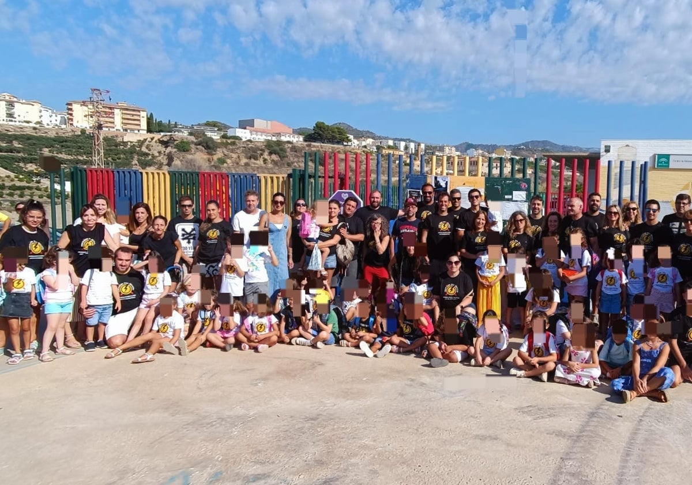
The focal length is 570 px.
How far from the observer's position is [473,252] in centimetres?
668

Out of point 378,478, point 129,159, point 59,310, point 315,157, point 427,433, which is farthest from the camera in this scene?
point 129,159

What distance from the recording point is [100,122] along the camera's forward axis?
6006 centimetres

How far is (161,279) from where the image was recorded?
671 centimetres

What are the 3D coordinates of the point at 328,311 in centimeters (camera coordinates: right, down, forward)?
(-21, 82, 683)

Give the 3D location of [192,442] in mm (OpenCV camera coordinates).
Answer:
(-1124, 1461, 4180)

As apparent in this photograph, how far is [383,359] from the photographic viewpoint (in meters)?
6.25

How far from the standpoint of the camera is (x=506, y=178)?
8.80m

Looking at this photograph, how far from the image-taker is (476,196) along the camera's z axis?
685 centimetres

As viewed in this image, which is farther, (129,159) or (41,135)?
(41,135)

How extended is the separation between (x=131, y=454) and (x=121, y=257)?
3049 millimetres

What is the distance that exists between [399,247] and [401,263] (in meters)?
0.21

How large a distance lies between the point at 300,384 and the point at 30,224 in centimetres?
355

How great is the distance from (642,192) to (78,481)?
9306 mm

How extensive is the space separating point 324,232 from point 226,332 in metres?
1.68

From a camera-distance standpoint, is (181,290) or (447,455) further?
(181,290)

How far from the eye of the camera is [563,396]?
5117 mm

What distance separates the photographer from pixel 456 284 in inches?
247

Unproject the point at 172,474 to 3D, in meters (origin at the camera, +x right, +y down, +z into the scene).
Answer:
(-1.14, 1.51, 3.73)

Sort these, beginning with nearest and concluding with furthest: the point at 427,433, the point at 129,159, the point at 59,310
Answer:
the point at 427,433 < the point at 59,310 < the point at 129,159

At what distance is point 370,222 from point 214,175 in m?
4.87

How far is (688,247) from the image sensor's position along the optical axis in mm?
5871

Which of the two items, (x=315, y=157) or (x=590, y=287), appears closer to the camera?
(x=590, y=287)
